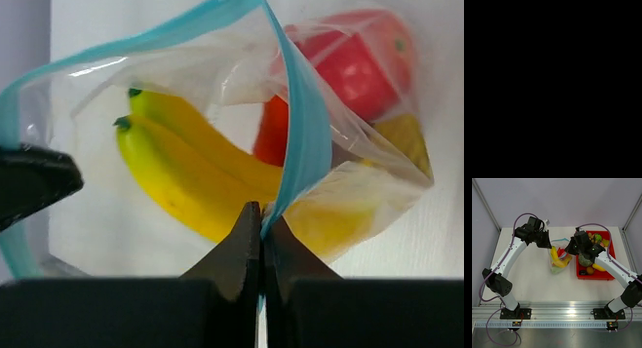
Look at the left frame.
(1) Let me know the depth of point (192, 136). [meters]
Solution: 0.197
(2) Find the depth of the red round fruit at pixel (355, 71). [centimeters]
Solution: 30.4
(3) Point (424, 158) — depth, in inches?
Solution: 11.9
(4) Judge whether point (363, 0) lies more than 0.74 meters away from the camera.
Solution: No
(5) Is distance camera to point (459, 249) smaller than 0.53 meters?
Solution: Yes
